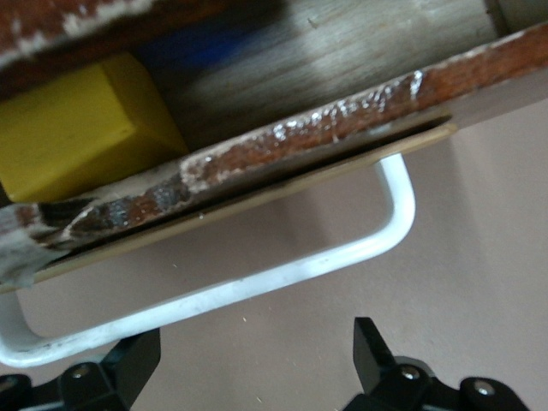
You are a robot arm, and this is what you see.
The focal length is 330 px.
Sideways adjustment for the white bar? No need to be exact.

Something like 9 centimetres left.

the depth at the white bar? No need to be exact.

Approximately 13 centimetres.

